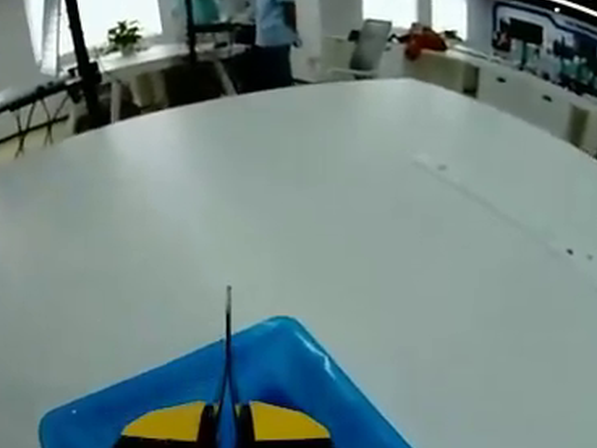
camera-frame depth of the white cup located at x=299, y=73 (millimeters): not in the image
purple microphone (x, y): not visible
